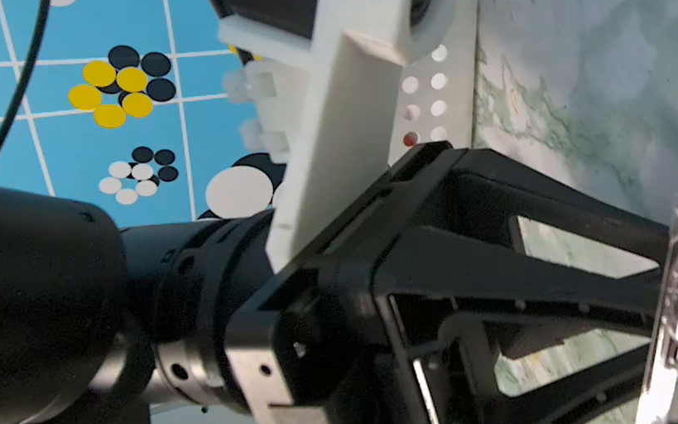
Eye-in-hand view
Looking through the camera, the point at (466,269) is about 135 millimetres away.
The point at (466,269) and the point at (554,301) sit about 22 millimetres from each other.
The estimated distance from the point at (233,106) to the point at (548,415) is 657 millimetres.
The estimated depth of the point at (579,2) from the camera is 181 millimetres.
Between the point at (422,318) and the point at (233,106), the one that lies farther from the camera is the point at (233,106).
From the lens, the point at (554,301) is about 127 millimetres away.
